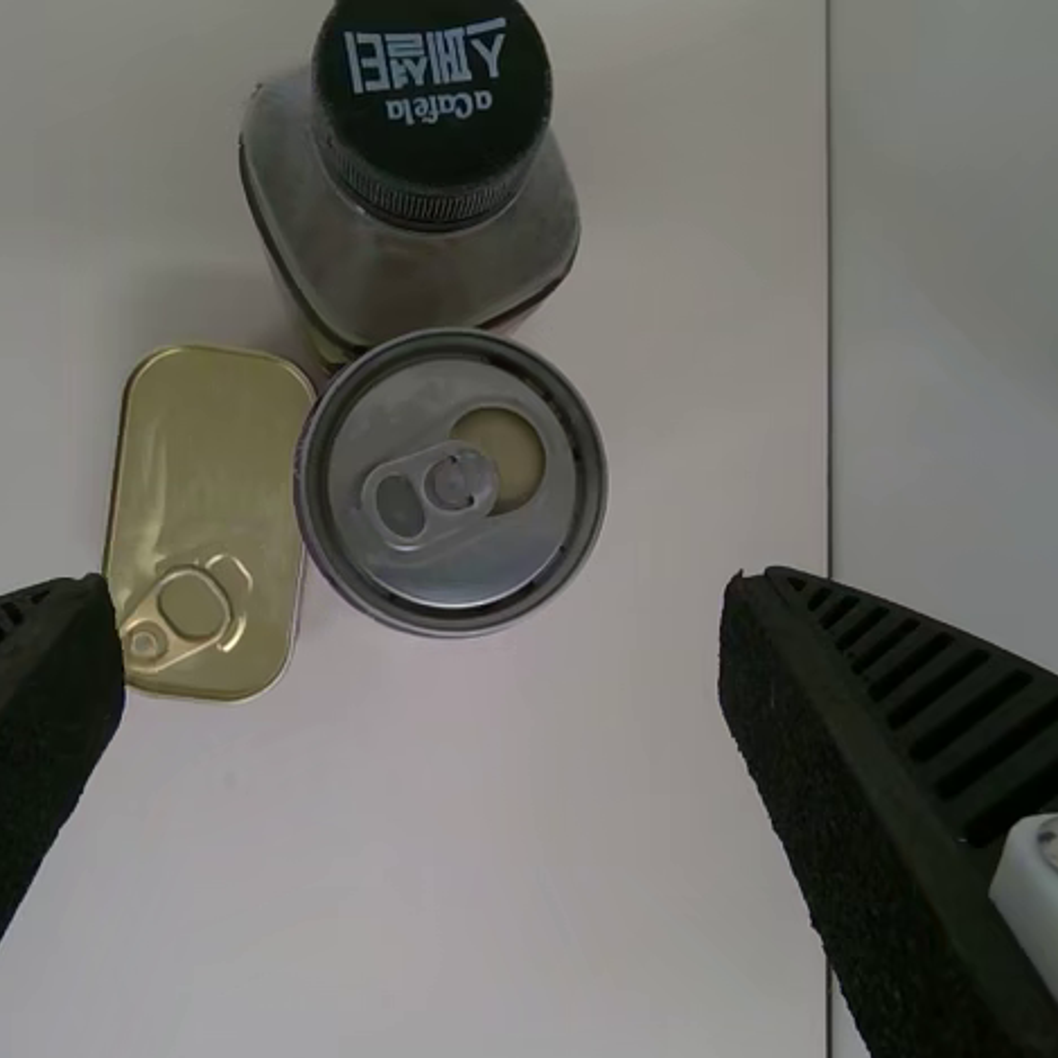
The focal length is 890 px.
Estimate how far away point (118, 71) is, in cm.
29.1
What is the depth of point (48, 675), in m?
0.095
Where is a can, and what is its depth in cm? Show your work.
Location: (355, 524)
Opposite edges: (298, 482), (605, 482)
Apparent size = 605 - 298 = 307 px
True size: about 5.5 cm
Distance from the camera = focal length * true size / apparent size = 890 * 5.5 / 307 = 15.9 cm
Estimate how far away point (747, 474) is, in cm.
32.5
